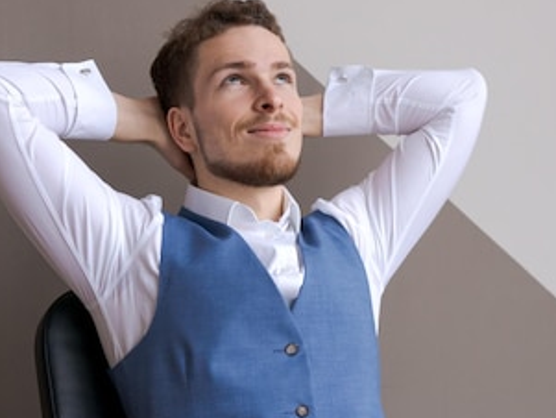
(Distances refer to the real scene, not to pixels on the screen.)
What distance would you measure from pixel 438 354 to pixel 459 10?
2.27ft

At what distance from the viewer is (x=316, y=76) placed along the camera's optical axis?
2.73m

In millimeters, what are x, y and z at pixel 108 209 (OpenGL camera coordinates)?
(-269, -1, -2202)

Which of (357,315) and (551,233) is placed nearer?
(357,315)

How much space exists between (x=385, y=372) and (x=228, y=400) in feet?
2.39

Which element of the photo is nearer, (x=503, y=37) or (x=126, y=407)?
(x=126, y=407)

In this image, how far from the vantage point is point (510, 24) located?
2764 mm

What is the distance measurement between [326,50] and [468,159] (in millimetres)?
356

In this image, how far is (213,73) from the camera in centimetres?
236

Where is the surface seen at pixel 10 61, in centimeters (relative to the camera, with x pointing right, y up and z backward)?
(-48, 26, -249)

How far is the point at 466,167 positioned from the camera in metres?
2.78

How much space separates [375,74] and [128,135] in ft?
1.58

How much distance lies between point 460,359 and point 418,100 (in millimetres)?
557

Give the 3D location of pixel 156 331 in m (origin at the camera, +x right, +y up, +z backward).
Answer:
(-0.19, -0.19, -2.13)

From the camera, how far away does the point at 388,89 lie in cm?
254

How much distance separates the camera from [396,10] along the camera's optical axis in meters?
2.74

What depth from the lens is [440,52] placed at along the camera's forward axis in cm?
275

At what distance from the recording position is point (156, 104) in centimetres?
247

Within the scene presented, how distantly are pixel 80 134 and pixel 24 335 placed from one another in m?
0.51

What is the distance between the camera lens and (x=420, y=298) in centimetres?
274

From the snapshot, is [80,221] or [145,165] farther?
[145,165]
